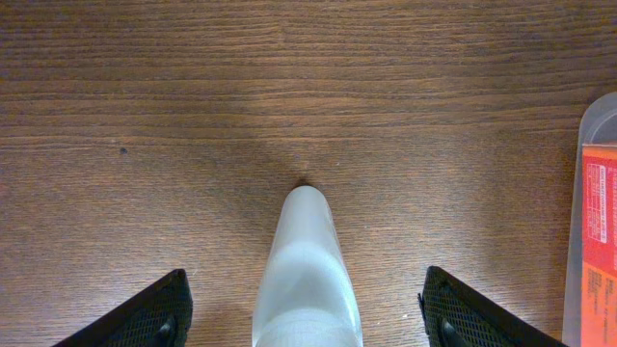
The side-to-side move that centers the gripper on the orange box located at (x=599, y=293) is 16 centimetres right.
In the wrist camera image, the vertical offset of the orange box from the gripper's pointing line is 6 centimetres down.
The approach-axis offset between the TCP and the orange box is 5 centimetres.
